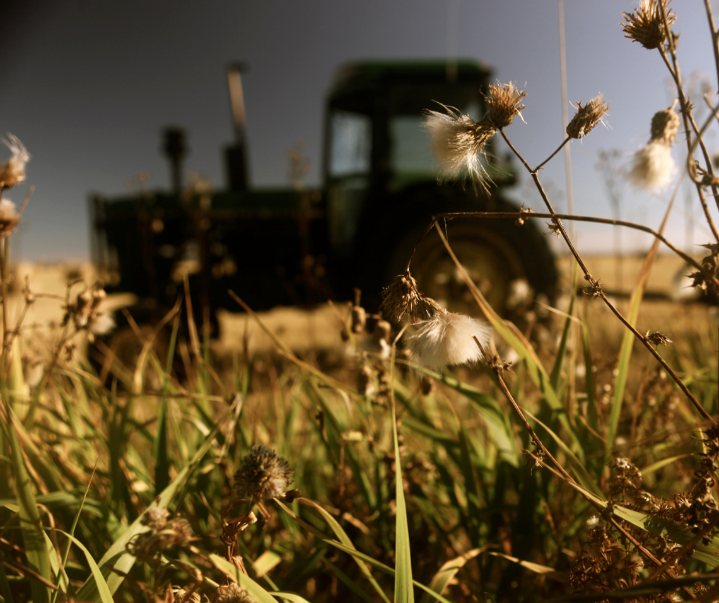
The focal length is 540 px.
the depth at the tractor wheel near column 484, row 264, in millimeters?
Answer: 4398 millimeters
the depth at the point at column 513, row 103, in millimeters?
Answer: 1077 millimeters
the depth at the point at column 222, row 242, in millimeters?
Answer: 5689 millimeters
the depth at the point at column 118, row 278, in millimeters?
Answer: 5698 millimeters
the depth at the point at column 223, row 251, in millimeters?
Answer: 5685 millimeters
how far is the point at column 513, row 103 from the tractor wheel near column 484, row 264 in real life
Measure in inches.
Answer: 134 inches
